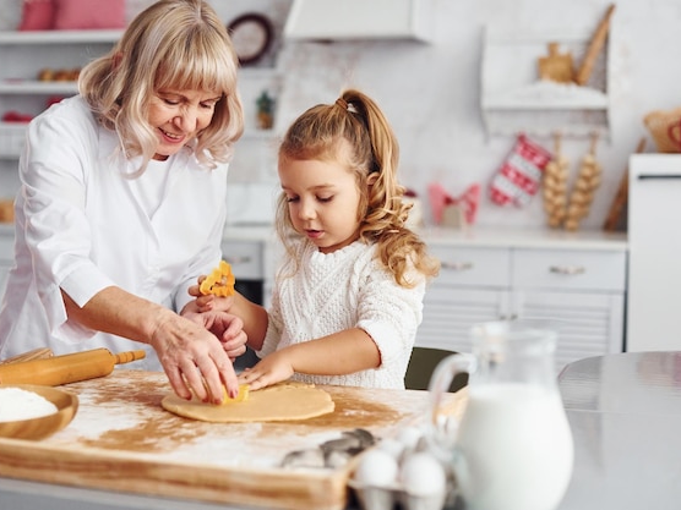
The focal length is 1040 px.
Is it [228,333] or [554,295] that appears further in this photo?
[554,295]

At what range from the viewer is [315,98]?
481 cm

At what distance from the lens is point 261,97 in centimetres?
487

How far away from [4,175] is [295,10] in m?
1.87

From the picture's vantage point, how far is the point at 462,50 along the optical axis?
4.61 metres

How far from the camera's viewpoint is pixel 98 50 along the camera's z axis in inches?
200

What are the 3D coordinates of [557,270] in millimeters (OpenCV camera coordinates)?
(815, 60, 3908)

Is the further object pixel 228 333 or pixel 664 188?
pixel 664 188

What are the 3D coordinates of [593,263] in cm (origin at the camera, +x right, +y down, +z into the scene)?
(94, 3, 387)

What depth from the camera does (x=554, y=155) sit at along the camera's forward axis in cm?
449

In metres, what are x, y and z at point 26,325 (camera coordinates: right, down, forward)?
(-0.67, 0.15, 2.21)

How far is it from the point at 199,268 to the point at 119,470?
1.19 metres

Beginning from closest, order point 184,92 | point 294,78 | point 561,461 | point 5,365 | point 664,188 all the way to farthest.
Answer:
point 561,461 → point 5,365 → point 184,92 → point 664,188 → point 294,78

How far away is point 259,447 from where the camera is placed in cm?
129

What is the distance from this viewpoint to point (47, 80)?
5.09 meters

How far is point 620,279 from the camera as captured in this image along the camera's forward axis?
386 cm

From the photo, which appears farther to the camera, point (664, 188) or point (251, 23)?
point (251, 23)

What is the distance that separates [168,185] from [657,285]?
7.24ft

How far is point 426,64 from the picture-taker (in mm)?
4647

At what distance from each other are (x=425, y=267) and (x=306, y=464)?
2.22ft

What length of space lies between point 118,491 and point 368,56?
3.72 meters

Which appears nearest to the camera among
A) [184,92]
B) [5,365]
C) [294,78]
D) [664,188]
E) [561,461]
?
[561,461]

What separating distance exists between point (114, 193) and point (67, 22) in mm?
3110
